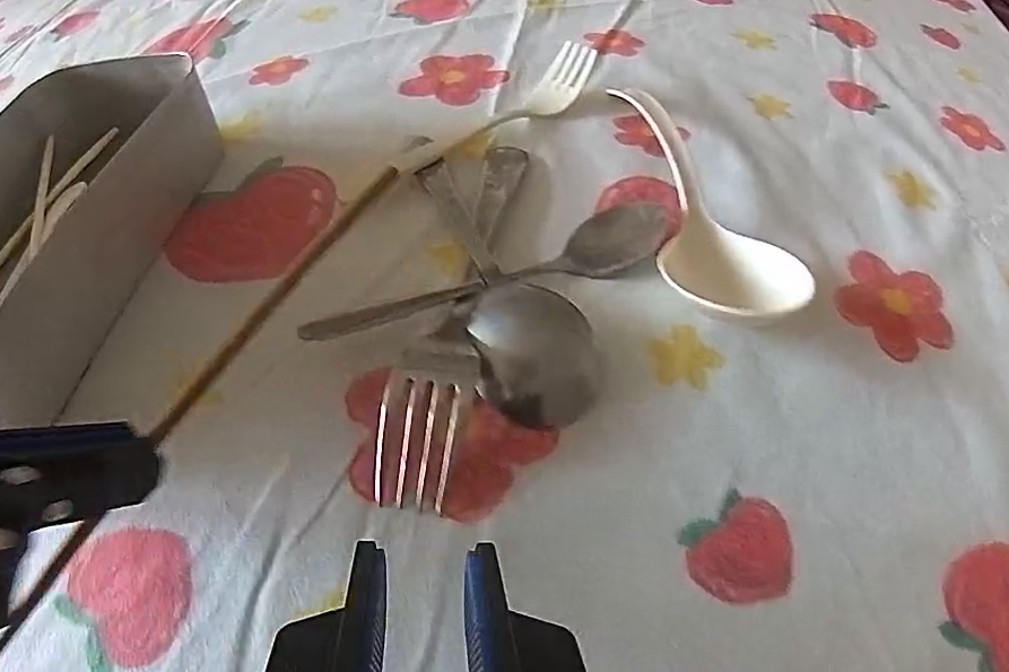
**Question:** Quick check: width of the metal spoon located at 538,350?
**Answer:** 38 mm.

**Question:** Could you tell me how far apart the metal spoon located at 538,350 and the cream ladle-shaped spoon located at 739,279 really are?
**Answer:** 87 mm.

**Question:** How far from the camera would you say the cream ladle-shaped spoon located at 739,279 is?
**Answer:** 237 mm.

**Question:** Depth reading at the metal spoon located at 538,350?
**Answer:** 219 mm.

